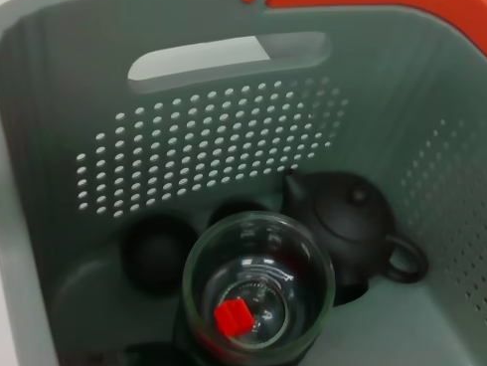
Measured across, the small red block at pixel 236,320 comes to 2 centimeters.
